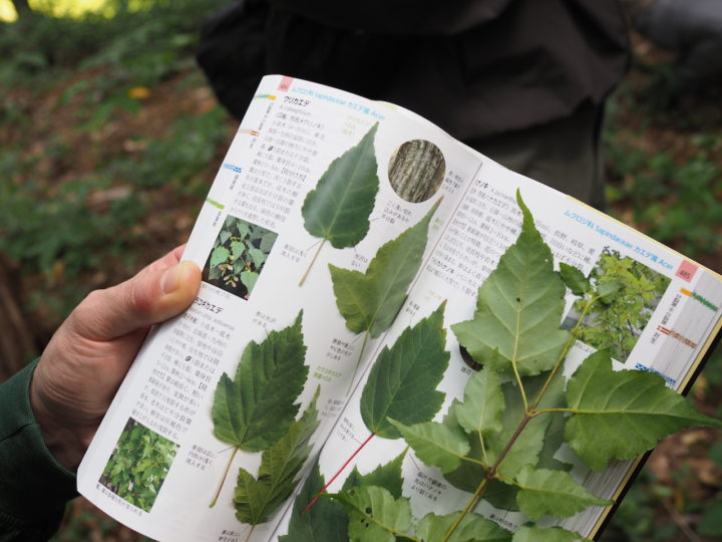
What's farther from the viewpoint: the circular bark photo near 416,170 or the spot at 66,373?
The spot at 66,373.
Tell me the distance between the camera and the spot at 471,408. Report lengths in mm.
332 millimeters.
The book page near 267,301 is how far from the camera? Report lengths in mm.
348 millimeters.
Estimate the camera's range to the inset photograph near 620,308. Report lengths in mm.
349 millimeters.
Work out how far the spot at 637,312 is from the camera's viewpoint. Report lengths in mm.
348 millimeters.
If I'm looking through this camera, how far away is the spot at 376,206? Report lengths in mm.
350 millimeters.
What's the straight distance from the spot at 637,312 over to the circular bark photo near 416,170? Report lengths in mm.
112 millimeters.
